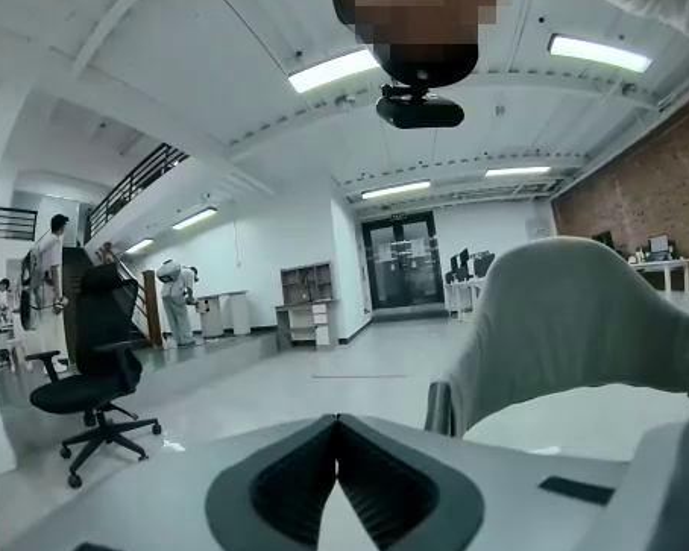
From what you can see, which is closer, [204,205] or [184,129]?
[184,129]

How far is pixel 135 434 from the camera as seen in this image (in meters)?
0.852

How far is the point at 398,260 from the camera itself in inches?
198.16

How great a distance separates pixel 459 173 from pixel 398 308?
9.755 ft

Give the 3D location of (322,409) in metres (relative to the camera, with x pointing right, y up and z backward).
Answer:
(-0.144, -0.902, -1.374)

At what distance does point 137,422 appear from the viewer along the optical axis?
0.872m

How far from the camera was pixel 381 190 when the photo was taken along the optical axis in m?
3.833

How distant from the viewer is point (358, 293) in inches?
174.73

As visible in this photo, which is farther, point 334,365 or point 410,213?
point 410,213

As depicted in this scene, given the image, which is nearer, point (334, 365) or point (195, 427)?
point (195, 427)

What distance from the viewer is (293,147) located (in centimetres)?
300.7

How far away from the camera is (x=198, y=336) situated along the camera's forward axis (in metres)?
3.936

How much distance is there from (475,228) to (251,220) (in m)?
4.622

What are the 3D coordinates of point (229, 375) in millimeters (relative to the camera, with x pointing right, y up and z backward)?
(-1251, -1078, -2156)

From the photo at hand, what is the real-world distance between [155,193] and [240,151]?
6.612 feet

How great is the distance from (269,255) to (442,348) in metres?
3.032

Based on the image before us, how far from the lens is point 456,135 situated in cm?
301.1

